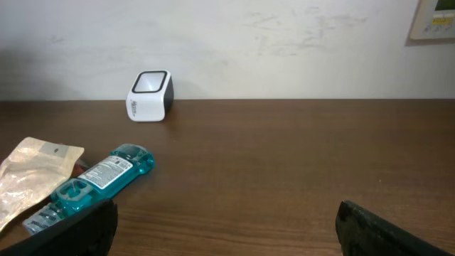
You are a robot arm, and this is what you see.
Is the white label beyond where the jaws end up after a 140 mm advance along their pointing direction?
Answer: Yes.
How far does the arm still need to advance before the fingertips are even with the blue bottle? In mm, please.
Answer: 178
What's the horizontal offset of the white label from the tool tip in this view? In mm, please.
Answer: 174 to the left
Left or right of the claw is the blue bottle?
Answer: left
